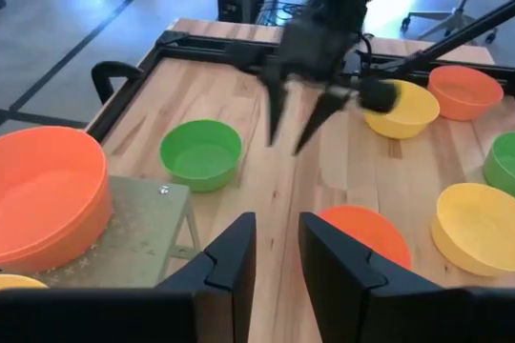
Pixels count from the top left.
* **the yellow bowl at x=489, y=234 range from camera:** 40.7 cm
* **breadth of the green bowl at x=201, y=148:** 11.8 cm
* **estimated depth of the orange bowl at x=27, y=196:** 25.6 cm
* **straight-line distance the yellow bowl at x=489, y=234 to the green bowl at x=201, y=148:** 43.0 cm
